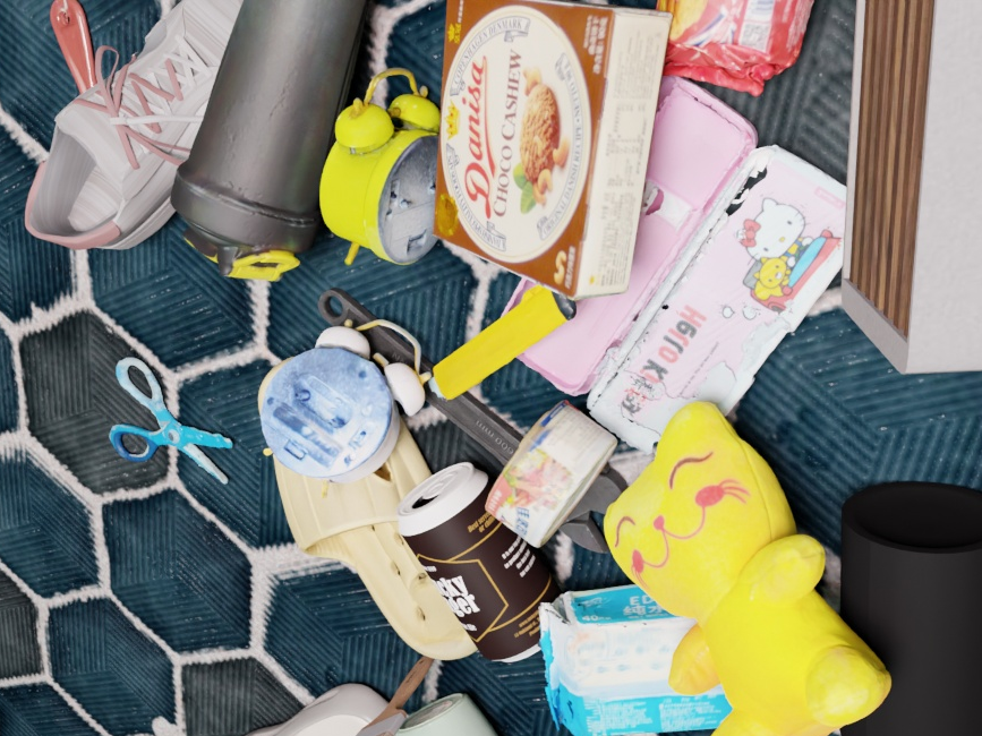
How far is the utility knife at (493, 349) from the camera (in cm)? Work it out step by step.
Edges: (431, 388), (563, 295)
True size parallel to the image plane ≈ 10.1 cm
Size in pixels = √((563 − 431)² + (388 − 295)²) = 161 px
Focal length ≈ 1040 px
Depth = focal length × true size / size in pixels = 1040 × 10.1 / 161 = 65.2 cm
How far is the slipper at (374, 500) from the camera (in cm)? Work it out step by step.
Edges: (340, 347), (424, 656)
True size parallel to the image plane ≈ 23.3 cm
Size in pixels = √((424 − 340)² + (656 − 347)²) = 320 px
Depth = focal length × true size / size in pixels = 1040 × 23.3 / 320 = 75.7 cm
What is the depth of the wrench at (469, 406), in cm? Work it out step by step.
Edges: (318, 299), (603, 513)
True size parallel to the image plane ≈ 24.6 cm
Size in pixels = √((603 − 318)² + (513 − 299)²) = 356 px
Depth = focal length × true size / size in pixels = 1040 × 24.6 / 356 = 71.9 cm
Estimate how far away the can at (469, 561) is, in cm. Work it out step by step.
Edges: (423, 481), (538, 652)
True size parallel to the image plane ≈ 14.1 cm
Size in pixels = √((538 − 423)² + (652 − 481)²) = 206 px
Depth = focal length × true size / size in pixels = 1040 × 14.1 / 206 = 71.2 cm
